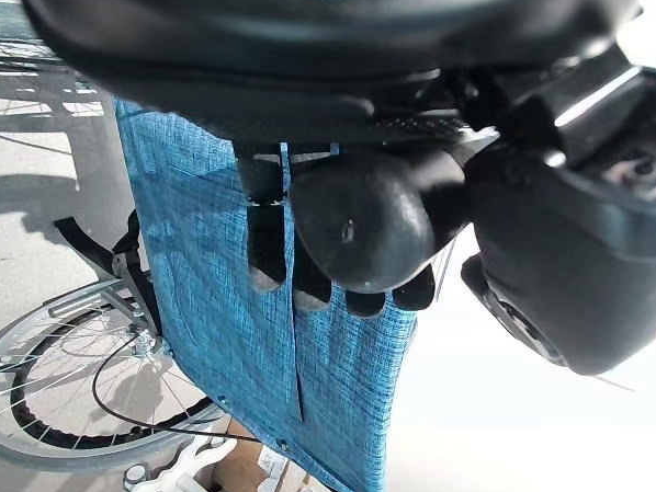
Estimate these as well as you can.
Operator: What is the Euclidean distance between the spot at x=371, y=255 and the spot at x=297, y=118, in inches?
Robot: 1.4
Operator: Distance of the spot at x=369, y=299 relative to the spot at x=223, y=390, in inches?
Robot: 14.3
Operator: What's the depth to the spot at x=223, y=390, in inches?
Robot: 16.8
